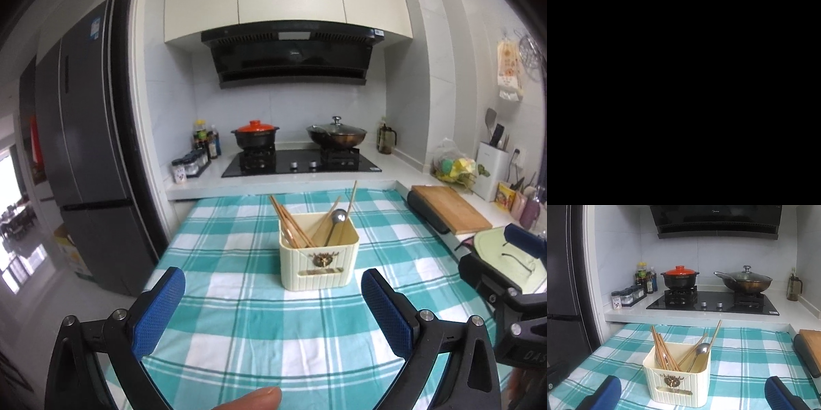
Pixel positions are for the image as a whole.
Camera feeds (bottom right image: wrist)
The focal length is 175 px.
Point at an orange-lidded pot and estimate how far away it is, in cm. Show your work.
Position in the image: (680, 276)
Edges: (663, 278), (696, 277)
Size in the image = √((696 − 663)² + (278 − 277)²) = 33 px
Physical size ≈ 20.2 cm
Distance = focal length × physical size ÷ size in the image = 175 × 20.2 ÷ 33 = 107.1 cm
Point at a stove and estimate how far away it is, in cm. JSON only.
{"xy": [712, 302], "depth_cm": 105.2}
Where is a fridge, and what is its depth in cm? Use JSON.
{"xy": [550, 287], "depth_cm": 92.2}
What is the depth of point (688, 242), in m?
1.24
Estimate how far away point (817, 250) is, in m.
0.76
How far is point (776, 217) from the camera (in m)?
0.89
